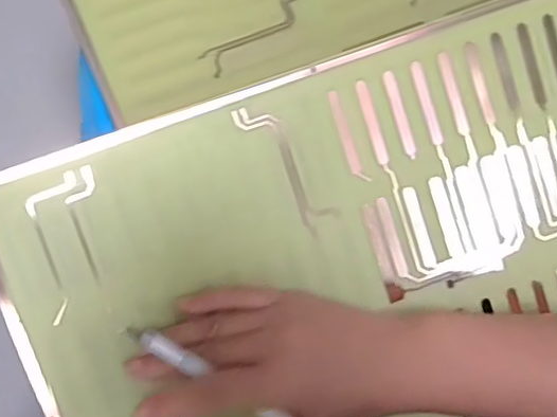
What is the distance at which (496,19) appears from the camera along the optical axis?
16.45 inches

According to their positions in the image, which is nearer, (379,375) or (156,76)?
(379,375)

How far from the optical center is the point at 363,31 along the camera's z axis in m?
0.475

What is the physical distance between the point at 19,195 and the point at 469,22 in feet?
0.978

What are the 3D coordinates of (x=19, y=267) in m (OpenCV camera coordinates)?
(-0.150, 0.034, 0.333)

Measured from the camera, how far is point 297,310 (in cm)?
33.5

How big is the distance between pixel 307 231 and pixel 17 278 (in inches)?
6.96

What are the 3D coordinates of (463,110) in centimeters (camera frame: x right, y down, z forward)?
(11.2, -6.0, 41.0)

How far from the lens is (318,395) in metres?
0.321

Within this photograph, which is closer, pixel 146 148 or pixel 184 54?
pixel 146 148

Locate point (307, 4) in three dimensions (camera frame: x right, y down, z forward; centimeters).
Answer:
(1.8, -14.9, 46.8)

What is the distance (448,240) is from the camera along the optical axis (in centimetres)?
41.5

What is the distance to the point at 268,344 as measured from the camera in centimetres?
32.1

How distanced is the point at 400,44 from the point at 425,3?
0.325 ft

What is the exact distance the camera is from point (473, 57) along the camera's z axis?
41.2 cm

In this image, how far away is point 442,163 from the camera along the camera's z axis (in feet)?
1.345

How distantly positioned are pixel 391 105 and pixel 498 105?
72 mm

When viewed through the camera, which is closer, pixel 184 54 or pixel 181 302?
pixel 181 302

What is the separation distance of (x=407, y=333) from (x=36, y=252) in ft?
0.700

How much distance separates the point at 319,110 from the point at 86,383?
0.216 meters

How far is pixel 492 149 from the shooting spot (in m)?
0.419
